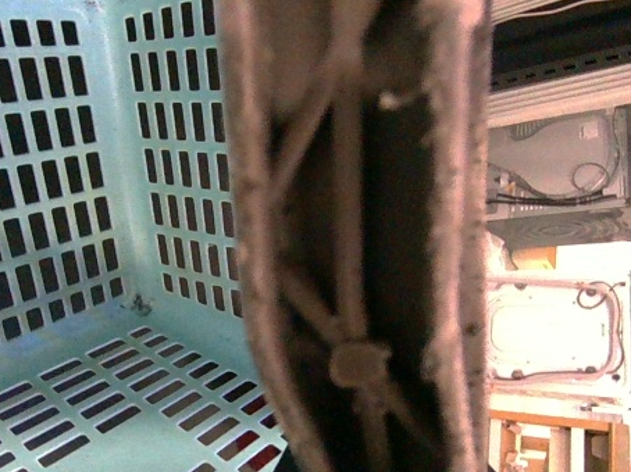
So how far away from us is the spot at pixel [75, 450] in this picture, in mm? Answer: approx. 263 millimetres
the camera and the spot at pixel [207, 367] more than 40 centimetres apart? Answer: no
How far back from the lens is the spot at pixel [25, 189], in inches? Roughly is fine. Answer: approx. 12 inches
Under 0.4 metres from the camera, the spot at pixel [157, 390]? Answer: yes
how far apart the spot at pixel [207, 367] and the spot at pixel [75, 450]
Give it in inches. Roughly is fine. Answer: approx. 3 inches
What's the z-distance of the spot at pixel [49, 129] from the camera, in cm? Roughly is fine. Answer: approx. 31 centimetres
